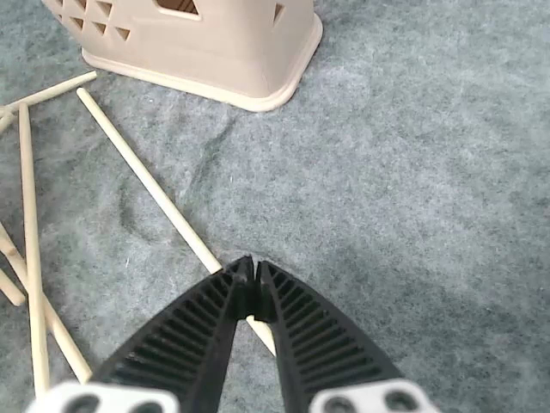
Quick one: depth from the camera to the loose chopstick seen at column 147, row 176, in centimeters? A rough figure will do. 20 centimeters
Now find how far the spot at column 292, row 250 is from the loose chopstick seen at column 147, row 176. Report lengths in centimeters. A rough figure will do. 9 centimeters
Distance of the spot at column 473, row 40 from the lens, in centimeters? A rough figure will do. 20 centimeters
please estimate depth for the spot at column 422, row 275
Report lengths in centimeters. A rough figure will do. 16 centimeters
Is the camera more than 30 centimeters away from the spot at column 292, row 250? no
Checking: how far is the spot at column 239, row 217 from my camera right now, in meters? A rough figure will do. 0.18 meters
